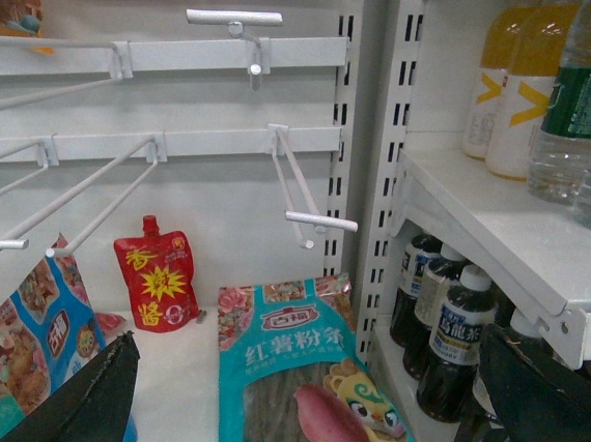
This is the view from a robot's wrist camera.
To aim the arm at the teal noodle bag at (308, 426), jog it 3.1 centimetres to the right and 27.8 centimetres down.
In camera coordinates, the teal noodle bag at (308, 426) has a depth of 40.6 centimetres.
